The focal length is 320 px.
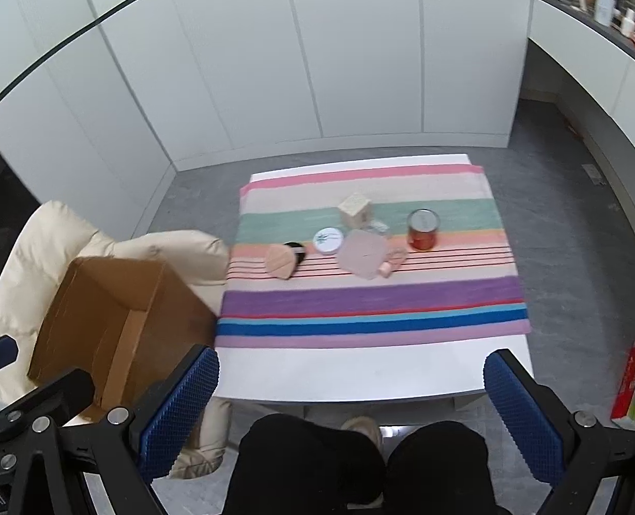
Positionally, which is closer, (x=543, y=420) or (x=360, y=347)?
(x=543, y=420)

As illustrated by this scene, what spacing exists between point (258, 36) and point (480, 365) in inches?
51.37

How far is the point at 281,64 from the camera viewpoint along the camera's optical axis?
1.134m

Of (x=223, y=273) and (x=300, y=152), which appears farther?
(x=300, y=152)

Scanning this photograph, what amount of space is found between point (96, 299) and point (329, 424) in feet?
2.311

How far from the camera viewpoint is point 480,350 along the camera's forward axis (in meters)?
0.448

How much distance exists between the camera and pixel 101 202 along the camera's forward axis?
116.3cm

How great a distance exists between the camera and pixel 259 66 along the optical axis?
114.7 cm

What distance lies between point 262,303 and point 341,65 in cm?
102.5

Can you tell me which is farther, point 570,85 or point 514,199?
point 570,85

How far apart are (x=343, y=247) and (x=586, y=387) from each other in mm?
907

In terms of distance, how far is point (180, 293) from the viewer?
48.5 cm

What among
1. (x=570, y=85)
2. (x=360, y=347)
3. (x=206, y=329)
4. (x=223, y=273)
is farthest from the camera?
(x=570, y=85)

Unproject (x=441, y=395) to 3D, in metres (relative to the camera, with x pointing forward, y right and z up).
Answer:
(0.435, 0.188, -0.217)

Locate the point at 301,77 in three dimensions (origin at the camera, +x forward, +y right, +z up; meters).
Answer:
(1.184, -0.083, 0.750)

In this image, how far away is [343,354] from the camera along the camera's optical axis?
1.639ft

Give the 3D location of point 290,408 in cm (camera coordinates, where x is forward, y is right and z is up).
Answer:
(84.9, -8.5, -43.7)

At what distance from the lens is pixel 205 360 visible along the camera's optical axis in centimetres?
10.4

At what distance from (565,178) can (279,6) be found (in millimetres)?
1450

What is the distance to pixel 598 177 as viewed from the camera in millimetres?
1089

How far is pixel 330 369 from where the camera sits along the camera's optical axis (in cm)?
49.0

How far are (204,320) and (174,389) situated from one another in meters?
0.503

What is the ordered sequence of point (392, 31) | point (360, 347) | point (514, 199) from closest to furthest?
point (360, 347) < point (392, 31) < point (514, 199)
